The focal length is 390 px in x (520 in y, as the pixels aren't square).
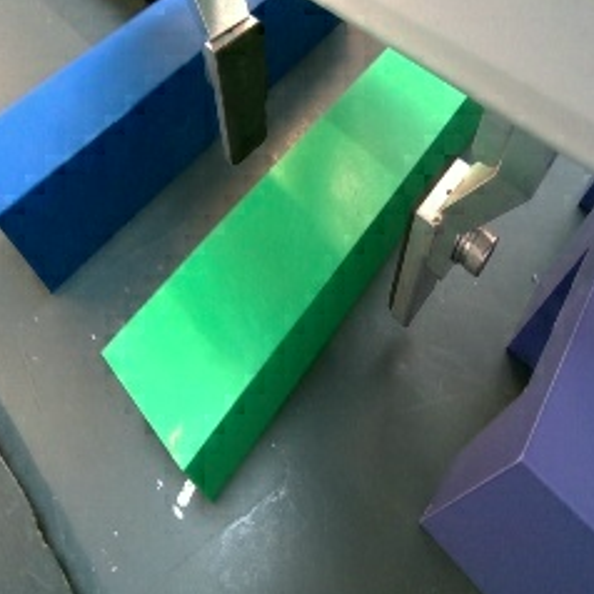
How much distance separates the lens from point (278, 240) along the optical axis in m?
0.125

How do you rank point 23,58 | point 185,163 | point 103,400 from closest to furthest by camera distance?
point 103,400
point 185,163
point 23,58

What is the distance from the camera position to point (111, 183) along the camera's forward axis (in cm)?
15.9

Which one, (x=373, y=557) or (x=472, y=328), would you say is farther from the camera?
(x=472, y=328)

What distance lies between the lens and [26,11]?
24.0 centimetres

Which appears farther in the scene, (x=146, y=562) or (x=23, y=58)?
(x=23, y=58)

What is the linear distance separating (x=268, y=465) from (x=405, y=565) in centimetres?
5.0

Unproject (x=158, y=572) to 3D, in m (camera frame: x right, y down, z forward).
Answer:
(-0.043, 0.065, 0.122)

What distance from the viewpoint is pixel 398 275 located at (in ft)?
0.438

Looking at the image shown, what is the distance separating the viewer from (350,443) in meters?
0.136

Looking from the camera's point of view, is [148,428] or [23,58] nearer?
[148,428]

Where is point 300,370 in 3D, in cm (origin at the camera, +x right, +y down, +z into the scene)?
(0.1, 1.9, 13.4)

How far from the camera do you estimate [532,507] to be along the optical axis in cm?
7.5

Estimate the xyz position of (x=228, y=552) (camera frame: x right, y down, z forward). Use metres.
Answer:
(-0.022, 0.061, 0.124)

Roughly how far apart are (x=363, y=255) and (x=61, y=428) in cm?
11.7

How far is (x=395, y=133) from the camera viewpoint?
0.144m

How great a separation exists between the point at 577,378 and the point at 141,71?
0.546ft

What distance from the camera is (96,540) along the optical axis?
0.125m

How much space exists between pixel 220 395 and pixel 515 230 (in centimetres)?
14.1

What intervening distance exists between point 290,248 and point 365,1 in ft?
0.201

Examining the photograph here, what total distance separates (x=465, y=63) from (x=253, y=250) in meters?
0.075

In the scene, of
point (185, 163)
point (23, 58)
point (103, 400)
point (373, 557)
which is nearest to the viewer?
point (373, 557)

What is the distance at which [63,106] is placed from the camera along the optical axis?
0.151 metres
